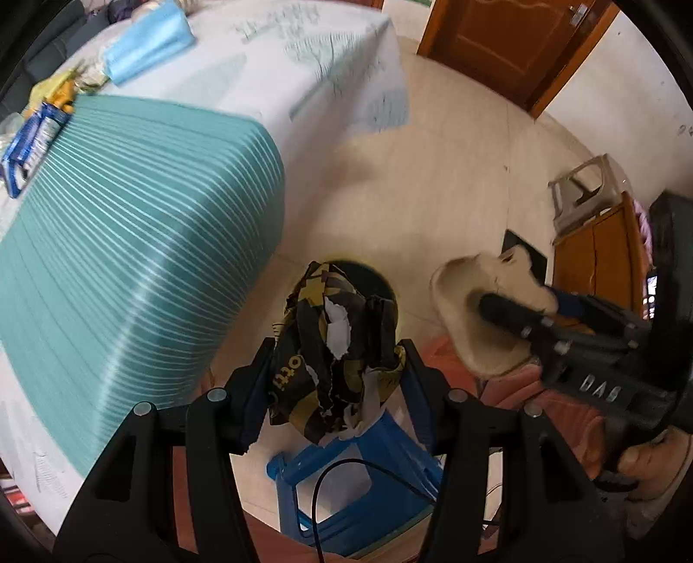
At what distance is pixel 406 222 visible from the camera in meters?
0.951

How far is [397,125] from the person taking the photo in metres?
0.371

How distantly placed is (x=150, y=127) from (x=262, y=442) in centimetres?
84.3

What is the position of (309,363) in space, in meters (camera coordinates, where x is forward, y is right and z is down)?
(0.097, -0.011, 0.032)

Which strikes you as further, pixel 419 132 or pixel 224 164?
pixel 419 132

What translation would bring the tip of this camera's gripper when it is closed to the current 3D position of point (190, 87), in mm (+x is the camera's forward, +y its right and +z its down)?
(1, -104, -169)

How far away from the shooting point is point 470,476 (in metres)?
0.046

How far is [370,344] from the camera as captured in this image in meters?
0.104

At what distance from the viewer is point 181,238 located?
10.5 cm

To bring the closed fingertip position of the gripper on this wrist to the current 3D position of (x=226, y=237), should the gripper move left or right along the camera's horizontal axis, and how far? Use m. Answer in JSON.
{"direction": "left", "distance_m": 0.054}

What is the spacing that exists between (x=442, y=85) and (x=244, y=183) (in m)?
1.706

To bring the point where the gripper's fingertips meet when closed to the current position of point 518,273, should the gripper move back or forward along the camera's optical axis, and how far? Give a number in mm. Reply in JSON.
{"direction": "forward", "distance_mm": 33}

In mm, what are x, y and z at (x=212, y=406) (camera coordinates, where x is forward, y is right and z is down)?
(71, -40, 40)

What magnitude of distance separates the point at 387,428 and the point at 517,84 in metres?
2.255

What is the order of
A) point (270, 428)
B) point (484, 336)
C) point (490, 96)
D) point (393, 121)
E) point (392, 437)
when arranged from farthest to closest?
1. point (490, 96)
2. point (270, 428)
3. point (392, 437)
4. point (393, 121)
5. point (484, 336)

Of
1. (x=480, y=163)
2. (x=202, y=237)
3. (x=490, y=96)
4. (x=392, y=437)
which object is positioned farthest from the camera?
(x=490, y=96)

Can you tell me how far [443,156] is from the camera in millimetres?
1060

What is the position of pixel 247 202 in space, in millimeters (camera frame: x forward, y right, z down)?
(127, -46, -38)

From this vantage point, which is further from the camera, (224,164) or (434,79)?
(434,79)

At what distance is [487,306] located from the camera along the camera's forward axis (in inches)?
6.40

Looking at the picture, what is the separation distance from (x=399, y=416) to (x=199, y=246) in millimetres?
831

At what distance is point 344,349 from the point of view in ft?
0.322

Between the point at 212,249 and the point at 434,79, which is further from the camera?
the point at 434,79

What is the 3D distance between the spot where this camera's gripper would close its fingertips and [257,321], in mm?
722

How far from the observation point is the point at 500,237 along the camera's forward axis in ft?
3.224

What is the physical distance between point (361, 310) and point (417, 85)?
1.621 meters

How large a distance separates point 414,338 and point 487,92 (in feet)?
5.607
